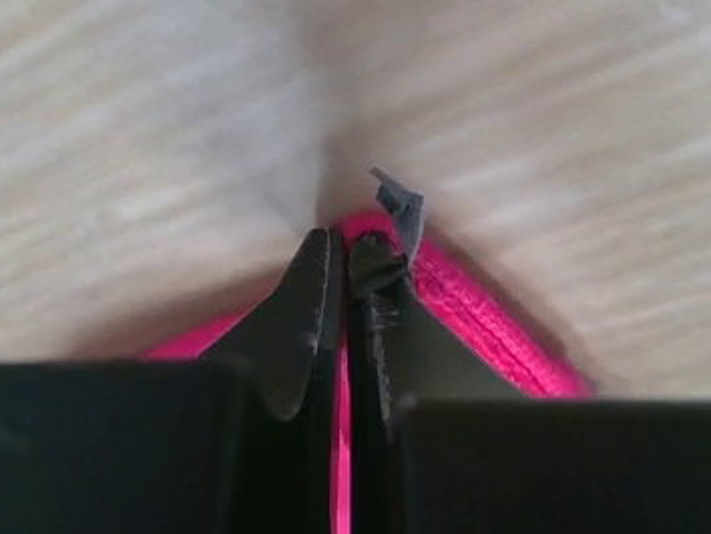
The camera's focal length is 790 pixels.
Does the small grey tag at (406, 205) lie left or right of the jaws?
Answer: right
